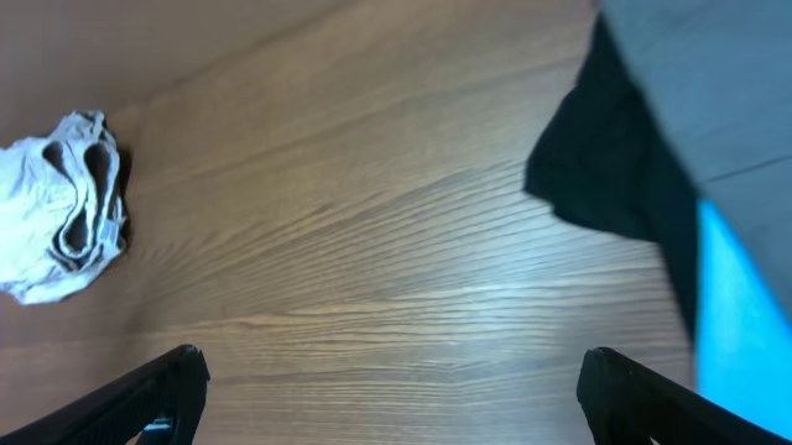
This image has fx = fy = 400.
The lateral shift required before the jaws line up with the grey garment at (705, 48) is 25.1 cm to the right.
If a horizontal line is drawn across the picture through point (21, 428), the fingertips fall above it.
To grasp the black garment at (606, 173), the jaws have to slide right.
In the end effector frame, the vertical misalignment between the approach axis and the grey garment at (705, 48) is 6.4 cm up.
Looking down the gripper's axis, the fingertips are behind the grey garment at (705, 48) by 28.0 cm.
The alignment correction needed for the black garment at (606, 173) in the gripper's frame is 18.7 cm to the right and 3.7 cm down.
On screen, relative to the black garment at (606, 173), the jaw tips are lower.
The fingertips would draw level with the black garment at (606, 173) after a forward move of 26.7 cm.
